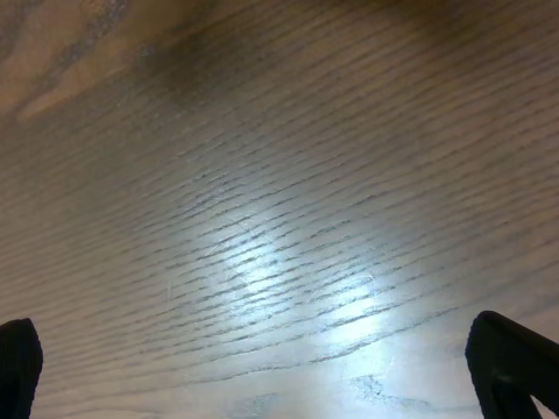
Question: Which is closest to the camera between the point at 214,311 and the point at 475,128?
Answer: The point at 475,128

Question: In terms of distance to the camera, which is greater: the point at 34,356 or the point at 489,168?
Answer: The point at 489,168

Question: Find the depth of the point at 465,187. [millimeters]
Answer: 155 mm

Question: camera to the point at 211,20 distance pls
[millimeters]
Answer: 140 mm

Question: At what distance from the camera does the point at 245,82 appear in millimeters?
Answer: 148 mm

